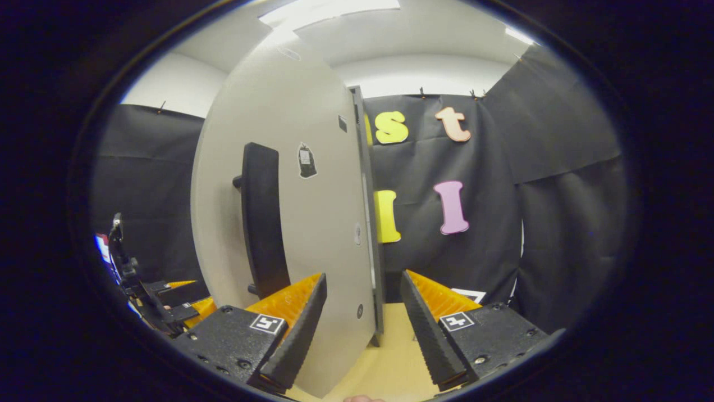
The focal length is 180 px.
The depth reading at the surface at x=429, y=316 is 7.2 centimeters.
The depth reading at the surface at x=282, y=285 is 11.9 centimeters.
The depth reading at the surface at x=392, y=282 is 86.6 centimeters.
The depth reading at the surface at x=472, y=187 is 79.3 centimeters.
